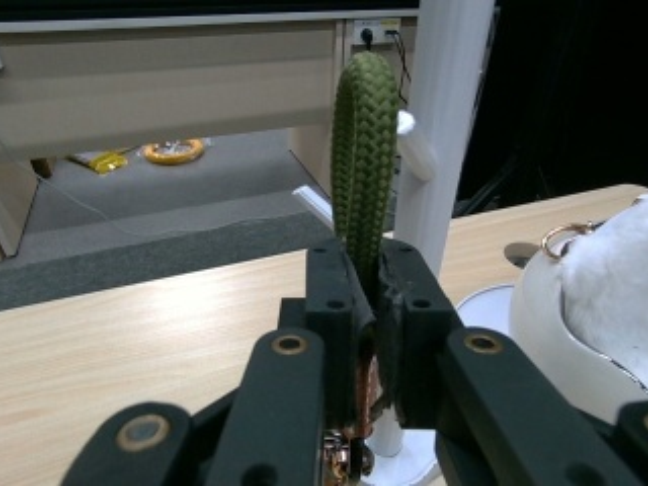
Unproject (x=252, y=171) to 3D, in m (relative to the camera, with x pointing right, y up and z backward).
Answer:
(-0.326, 0.326, -1.997)

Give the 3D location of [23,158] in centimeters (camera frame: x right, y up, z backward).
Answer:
(-88.4, 24.7, -128.1)

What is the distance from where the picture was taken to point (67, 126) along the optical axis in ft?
4.200

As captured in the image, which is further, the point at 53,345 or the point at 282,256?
the point at 282,256

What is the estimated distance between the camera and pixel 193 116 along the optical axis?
4.645ft

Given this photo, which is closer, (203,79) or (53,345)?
(53,345)

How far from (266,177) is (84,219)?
0.743m

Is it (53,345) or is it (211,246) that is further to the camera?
(211,246)

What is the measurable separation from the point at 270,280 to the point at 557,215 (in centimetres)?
33.7

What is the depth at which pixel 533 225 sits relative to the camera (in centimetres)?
47.4

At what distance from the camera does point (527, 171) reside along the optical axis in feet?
4.340

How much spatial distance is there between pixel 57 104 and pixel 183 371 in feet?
4.081

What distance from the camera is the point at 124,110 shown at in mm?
1321

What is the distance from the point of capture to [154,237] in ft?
5.088

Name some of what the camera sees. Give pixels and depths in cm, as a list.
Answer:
- green braided strap [361,165]: 9.0 cm

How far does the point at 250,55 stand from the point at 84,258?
2.801ft

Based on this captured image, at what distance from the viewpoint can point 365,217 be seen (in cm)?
9.6

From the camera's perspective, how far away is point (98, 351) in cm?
31.1
